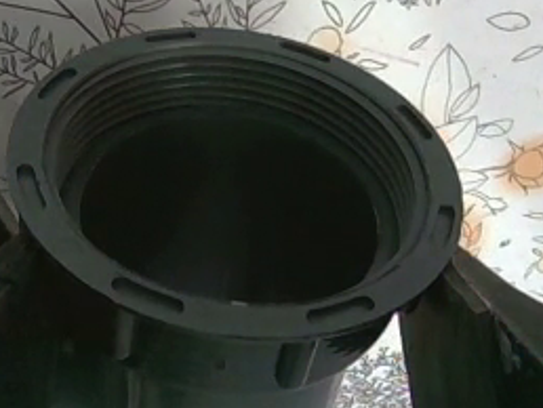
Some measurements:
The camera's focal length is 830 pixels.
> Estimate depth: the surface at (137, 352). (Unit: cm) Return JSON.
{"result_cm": 11.4}
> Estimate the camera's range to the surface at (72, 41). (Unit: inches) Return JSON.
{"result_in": 6.9}
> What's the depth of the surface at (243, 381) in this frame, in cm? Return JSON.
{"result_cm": 11.6}
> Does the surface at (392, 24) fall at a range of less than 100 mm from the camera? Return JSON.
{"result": false}
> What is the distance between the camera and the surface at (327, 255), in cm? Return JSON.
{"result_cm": 15.9}
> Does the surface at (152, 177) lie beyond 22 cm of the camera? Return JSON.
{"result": false}
